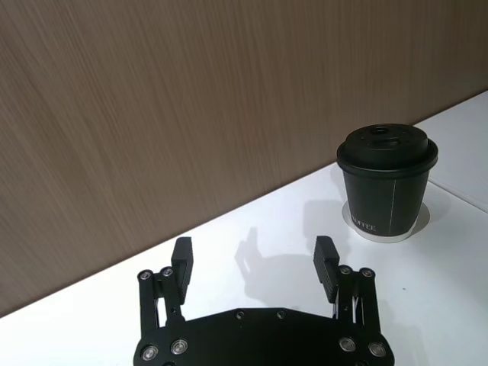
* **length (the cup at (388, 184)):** 114 mm
